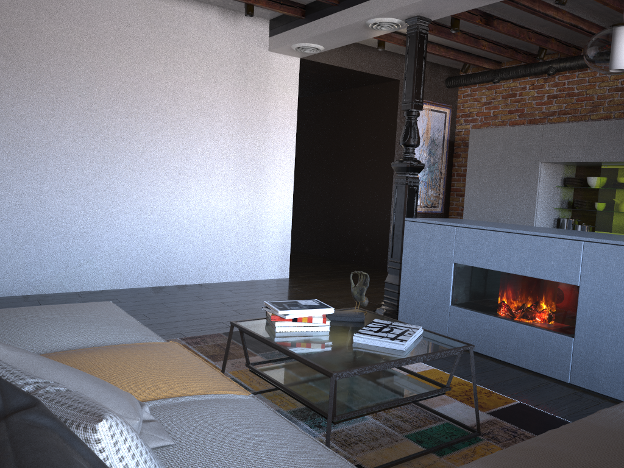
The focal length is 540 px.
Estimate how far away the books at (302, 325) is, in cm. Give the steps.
Opposite edges: (268, 323), (329, 327)
Actual size ≈ 28.0 cm
Apparent size = √((329 - 268)² + (327 - 323)²) = 61 px
Depth = focal length · actual size / apparent size = 540 · 28.0 / 61 = 247.9 cm
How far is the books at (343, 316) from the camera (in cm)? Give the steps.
Opposite edges: (326, 315), (364, 317)
Actual size ≈ 18.7 cm
Apparent size = √((364 - 326)² + (317 - 315)²) = 38 px
Depth = focal length · actual size / apparent size = 540 · 18.7 / 38 = 265.7 cm
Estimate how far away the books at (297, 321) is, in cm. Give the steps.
Opposite edges: (267, 318), (329, 324)
Actual size ≈ 28.5 cm
Apparent size = √((329 - 267)² + (324 - 318)²) = 62 px
Depth = focal length · actual size / apparent size = 540 · 28.5 / 62 = 248.2 cm
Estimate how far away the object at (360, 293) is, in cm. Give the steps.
Opposite edges: (357, 271), (357, 310)
Actual size ≈ 20.1 cm
Apparent size = 310 - 271 = 39 px
Depth = focal length · actual size / apparent size = 540 · 20.1 / 39 = 278.3 cm
